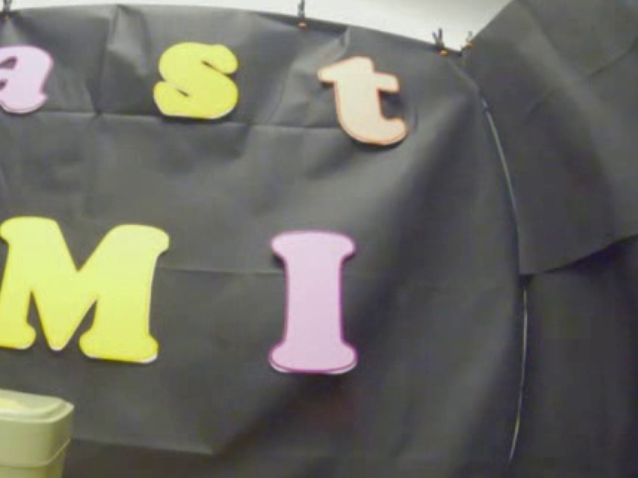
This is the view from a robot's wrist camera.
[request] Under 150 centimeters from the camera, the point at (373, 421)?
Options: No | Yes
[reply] Yes
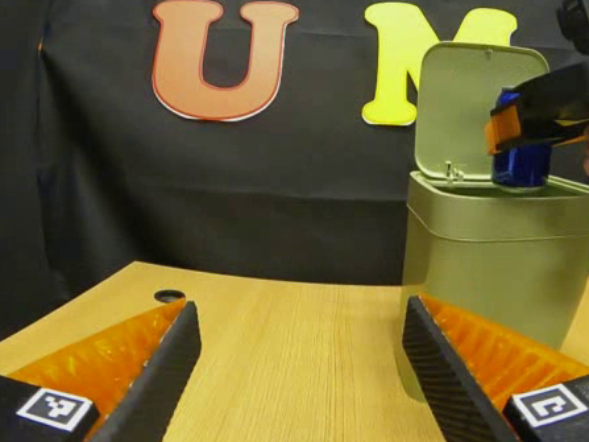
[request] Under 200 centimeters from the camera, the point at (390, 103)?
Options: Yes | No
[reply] Yes
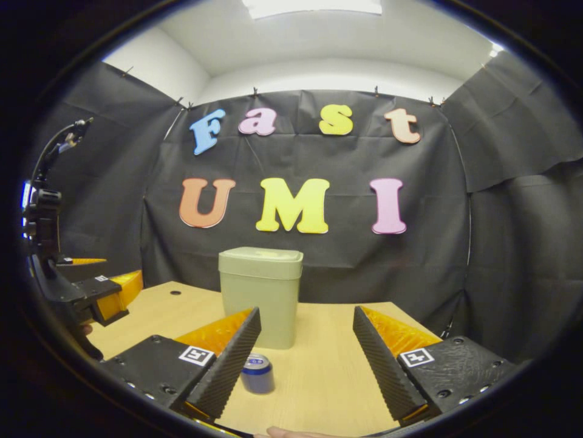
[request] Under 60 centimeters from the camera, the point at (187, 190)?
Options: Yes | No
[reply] No
